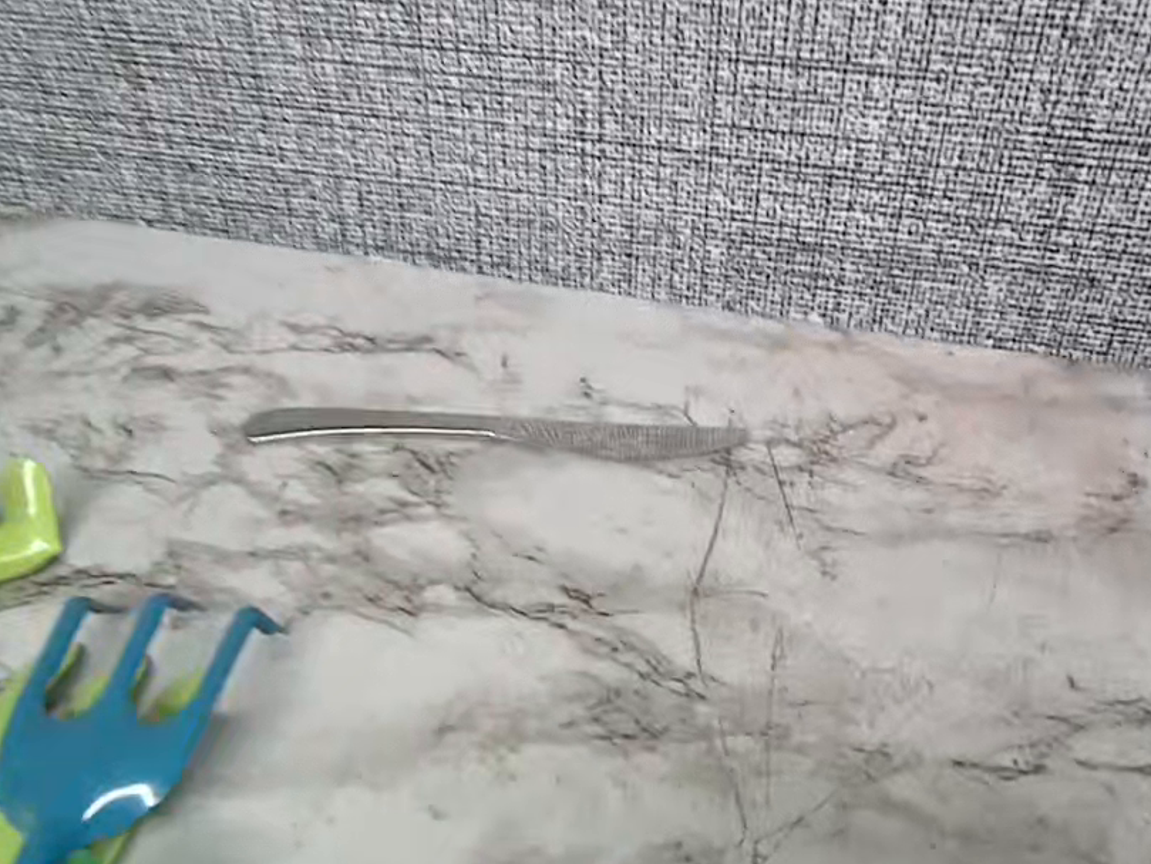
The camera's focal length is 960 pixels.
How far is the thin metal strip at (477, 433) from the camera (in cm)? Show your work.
Actual span: about 23.0 cm
Edge pixels: (245, 422), (737, 446)
Apparent span = sqrt((737 - 245)^2 + (446 - 422)^2) = 493 px
Depth = focal length * actual span / apparent span = 960 * 23.0 / 493 = 44.8 cm
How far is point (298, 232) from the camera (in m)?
0.58
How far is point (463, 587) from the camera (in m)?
0.38
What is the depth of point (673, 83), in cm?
47.4
